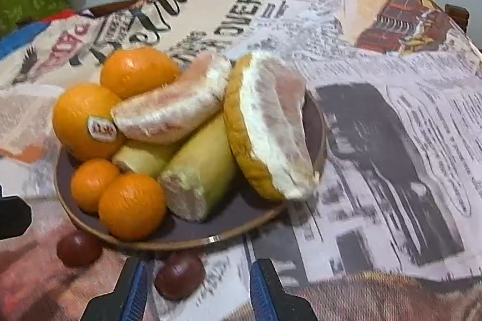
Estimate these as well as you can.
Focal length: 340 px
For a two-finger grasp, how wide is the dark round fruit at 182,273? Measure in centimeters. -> 2.7 cm.
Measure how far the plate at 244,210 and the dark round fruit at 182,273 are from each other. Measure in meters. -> 0.050 m.
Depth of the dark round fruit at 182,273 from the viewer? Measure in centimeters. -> 16.7 cm.
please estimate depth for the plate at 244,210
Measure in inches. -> 7.4 in.
